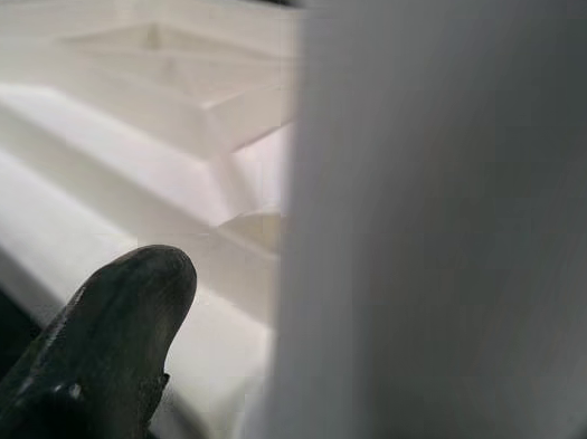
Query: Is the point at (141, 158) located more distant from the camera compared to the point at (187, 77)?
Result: No.
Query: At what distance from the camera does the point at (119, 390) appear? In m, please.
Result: The z-distance from the camera to the point at (119, 390) is 0.065 m.
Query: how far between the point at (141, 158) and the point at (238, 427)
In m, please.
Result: The vector from the point at (141, 158) to the point at (238, 427) has a length of 0.161 m.
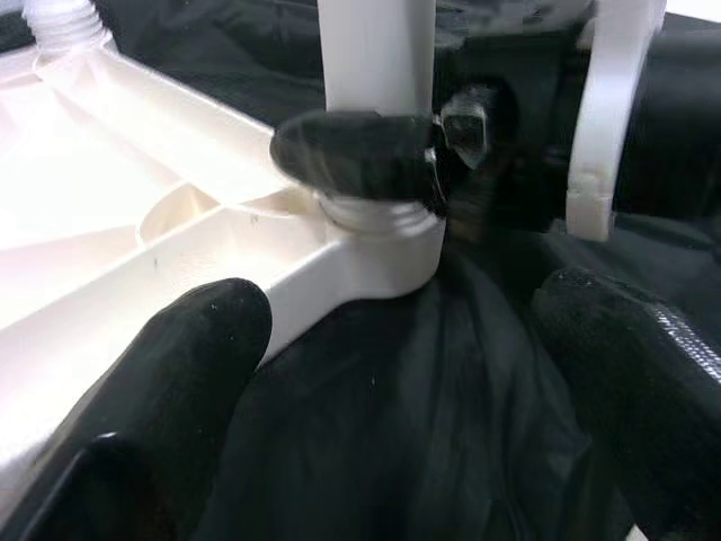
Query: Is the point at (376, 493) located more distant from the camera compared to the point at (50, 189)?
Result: No.
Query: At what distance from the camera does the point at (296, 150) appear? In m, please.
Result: The z-distance from the camera to the point at (296, 150) is 0.146 m.
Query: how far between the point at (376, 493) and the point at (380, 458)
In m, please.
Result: The vector from the point at (376, 493) to the point at (380, 458) has a length of 0.010 m.
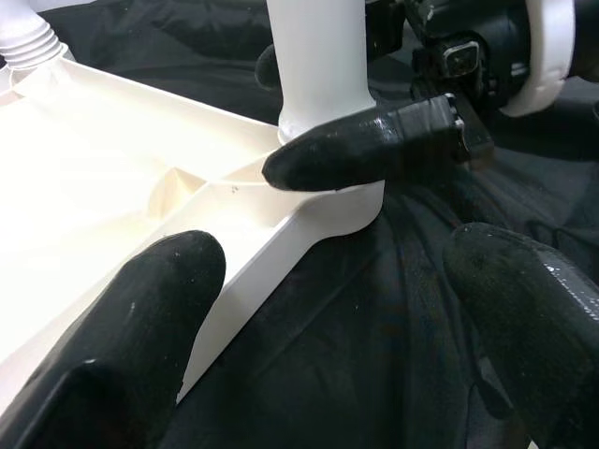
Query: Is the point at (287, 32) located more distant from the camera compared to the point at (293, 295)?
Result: No.
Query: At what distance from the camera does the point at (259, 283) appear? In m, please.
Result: The z-distance from the camera to the point at (259, 283) is 0.164 m.
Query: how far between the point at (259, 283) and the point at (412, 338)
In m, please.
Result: The vector from the point at (259, 283) to the point at (412, 338) has a length of 0.067 m.
